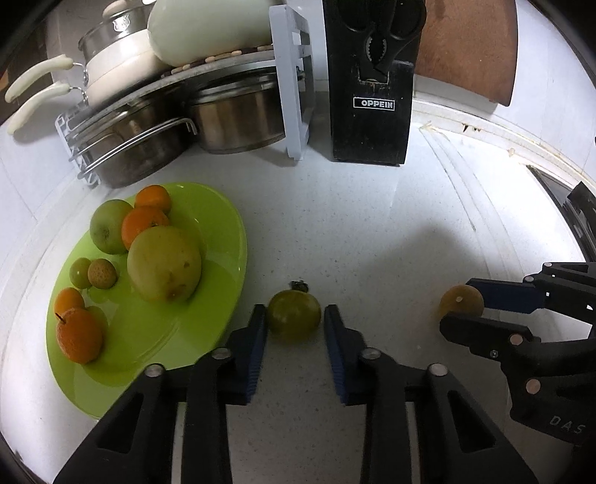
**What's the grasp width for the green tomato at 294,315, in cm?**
Around 2.7 centimetres

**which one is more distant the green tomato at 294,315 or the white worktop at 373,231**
The white worktop

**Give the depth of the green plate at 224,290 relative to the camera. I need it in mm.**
Around 124 millimetres

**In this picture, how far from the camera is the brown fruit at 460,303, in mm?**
Around 99 millimetres

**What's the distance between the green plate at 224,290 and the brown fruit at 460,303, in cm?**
Around 13.3 centimetres

